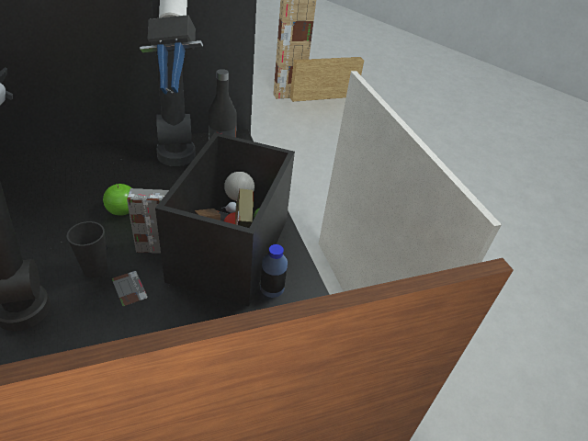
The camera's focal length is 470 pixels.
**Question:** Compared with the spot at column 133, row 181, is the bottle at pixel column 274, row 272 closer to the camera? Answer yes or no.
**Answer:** Yes

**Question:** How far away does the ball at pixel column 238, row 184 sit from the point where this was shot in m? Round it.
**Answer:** 1.03 meters

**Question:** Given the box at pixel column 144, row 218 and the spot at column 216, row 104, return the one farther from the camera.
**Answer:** The spot at column 216, row 104

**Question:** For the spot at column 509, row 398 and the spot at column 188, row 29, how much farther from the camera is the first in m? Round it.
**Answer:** 0.66 meters

